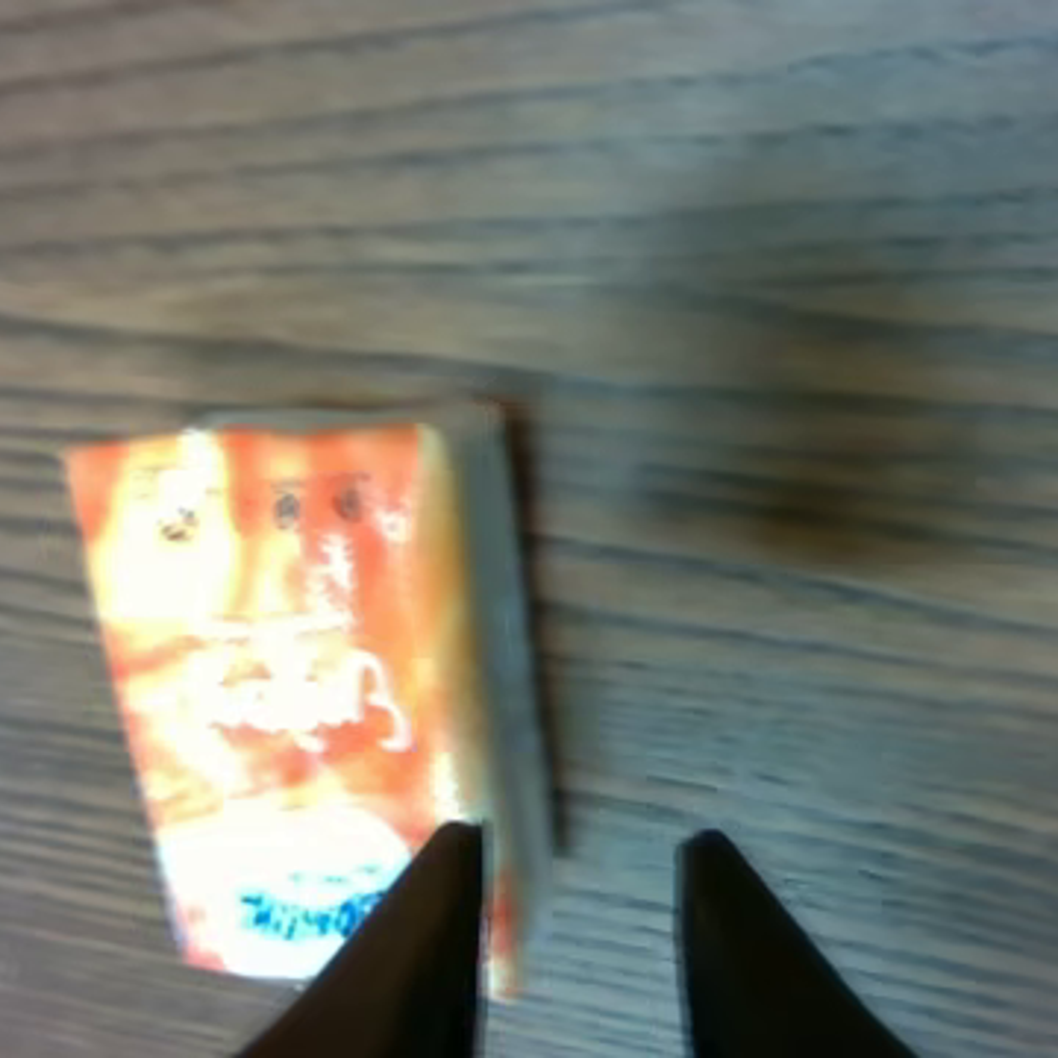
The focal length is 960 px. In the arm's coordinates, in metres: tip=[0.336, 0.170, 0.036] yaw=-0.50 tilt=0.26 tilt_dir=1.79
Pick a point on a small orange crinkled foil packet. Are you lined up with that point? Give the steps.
Small orange crinkled foil packet: at (301, 553)
Spot straight below the gripper: (643, 699)
Gap right in the image ≈ -0.037 m
Gap up in the image ≈ 0.026 m
Image right, in the arm's axes = (cos(yaw), sin(yaw)) = (cos(-0.50), sin(-0.50)) = (0.878, -0.479)
Image up, in the arm's axes = (-sin(yaw), cos(yaw)) = (0.479, 0.878)
Move = gap right · image right + gap up · image up = -0.037 · (0.878, -0.479) + 0.026 · (0.479, 0.878) = (-0.020, 0.041) m
Target = tip + move = (0.336, 0.170) + (-0.020, 0.041) = (0.316, 0.211) m
Distance to move = √((-0.020)² + 0.041²) = 0.046 m
Lined up (within 0.02 m)? 0.046 ≥ 0.02, so no
